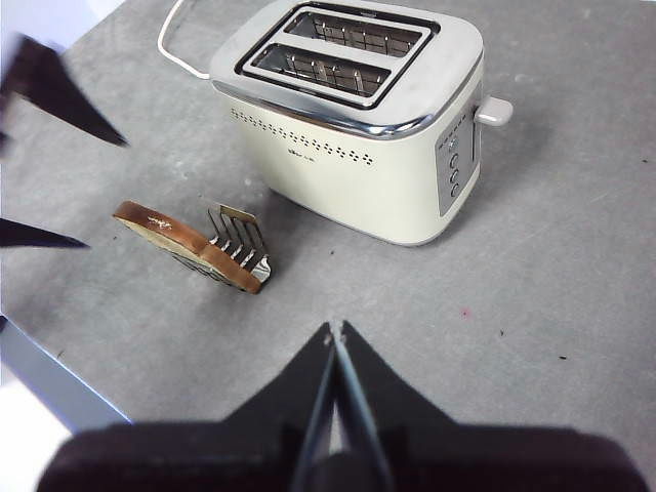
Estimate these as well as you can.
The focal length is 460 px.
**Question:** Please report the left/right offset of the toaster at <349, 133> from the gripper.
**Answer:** 1.0 centimeters to the right, approximately.

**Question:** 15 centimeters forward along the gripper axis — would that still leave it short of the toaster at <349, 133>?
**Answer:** Yes.

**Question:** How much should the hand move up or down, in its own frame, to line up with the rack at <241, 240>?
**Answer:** Shift 12.2 centimeters down.

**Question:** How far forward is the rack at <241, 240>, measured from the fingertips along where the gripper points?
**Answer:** 40.9 centimeters more.

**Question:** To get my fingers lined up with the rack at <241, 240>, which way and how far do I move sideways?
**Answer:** From here, 11.3 centimeters to the left.

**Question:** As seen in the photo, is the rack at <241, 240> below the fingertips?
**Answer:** No.

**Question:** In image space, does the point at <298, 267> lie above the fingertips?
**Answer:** Yes.

